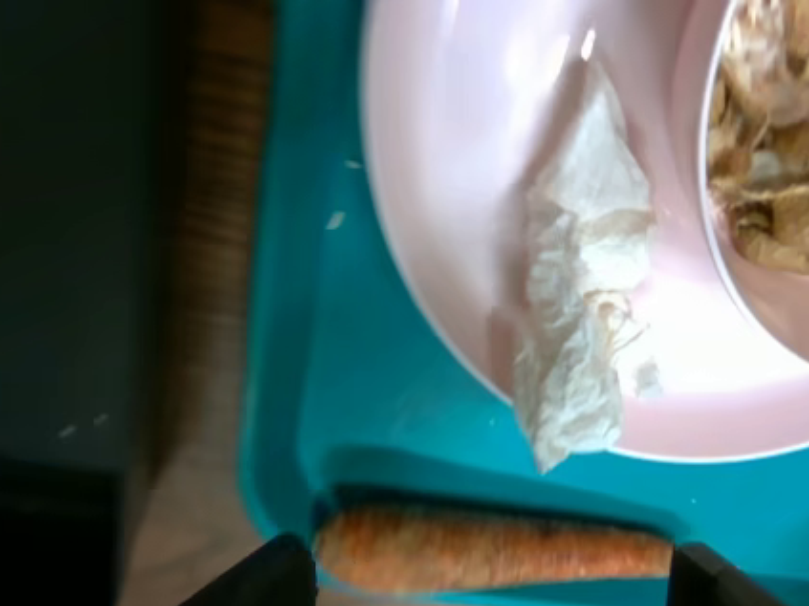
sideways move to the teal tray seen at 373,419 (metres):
left: 0.036
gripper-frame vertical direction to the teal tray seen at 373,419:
down
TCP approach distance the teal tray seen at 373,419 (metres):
0.089
